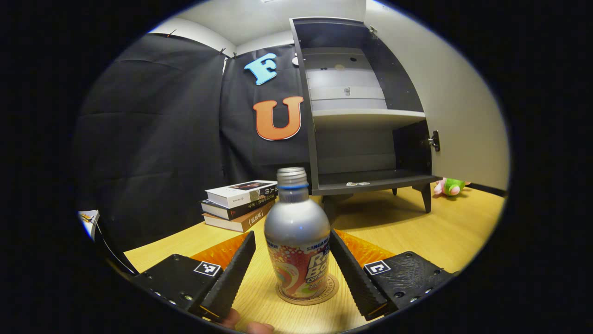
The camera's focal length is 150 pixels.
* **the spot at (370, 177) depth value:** 41.6 centimeters
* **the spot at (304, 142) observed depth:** 77.0 centimeters
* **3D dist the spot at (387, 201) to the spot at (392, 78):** 55.4 centimeters
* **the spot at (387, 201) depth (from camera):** 48.0 centimeters
